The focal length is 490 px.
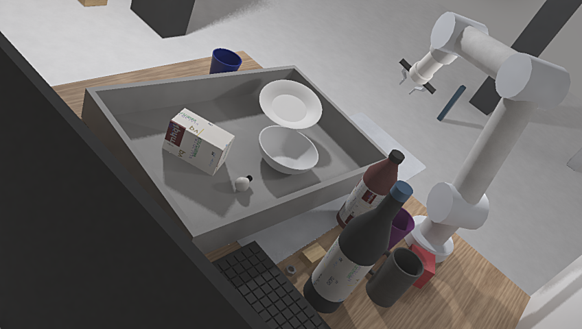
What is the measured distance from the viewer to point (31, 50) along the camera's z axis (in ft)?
6.915

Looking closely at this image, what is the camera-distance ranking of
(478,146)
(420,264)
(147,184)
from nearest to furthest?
1. (147,184)
2. (420,264)
3. (478,146)

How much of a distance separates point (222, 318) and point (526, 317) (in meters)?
0.746

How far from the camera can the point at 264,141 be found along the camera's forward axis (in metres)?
1.152

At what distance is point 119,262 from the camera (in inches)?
29.39

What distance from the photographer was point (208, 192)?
0.989m

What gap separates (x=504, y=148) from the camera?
97.3 cm

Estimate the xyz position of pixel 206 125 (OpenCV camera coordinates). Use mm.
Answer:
(-177, -82, 1021)

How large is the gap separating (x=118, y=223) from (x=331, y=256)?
0.349 meters

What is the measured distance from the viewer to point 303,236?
3.306 feet

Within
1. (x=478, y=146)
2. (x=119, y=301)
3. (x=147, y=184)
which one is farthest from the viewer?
(x=478, y=146)

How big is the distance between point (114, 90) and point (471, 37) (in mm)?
776

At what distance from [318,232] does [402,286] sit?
212 millimetres

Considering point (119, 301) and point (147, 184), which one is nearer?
point (119, 301)

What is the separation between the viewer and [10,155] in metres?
0.881

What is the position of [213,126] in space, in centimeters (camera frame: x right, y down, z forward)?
(-16.2, -8.0, 102.7)

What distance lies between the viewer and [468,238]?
2.357 metres

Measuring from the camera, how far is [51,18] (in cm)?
233.4

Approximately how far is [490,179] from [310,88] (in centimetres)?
54.2

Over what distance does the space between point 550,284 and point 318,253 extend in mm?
556

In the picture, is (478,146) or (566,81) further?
(478,146)

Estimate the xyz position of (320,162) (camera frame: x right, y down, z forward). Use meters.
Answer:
(0.074, -0.006, 1.215)
